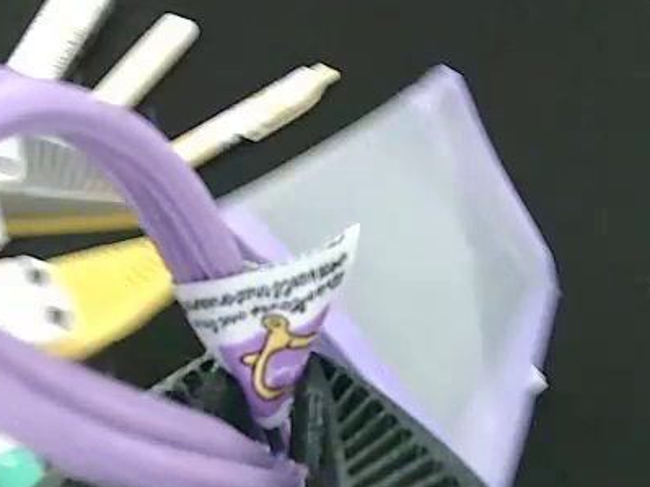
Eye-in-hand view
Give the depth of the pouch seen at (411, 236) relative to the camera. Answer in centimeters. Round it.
38
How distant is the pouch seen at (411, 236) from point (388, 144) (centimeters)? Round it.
5
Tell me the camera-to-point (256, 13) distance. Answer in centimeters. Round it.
38
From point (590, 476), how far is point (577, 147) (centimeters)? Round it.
18
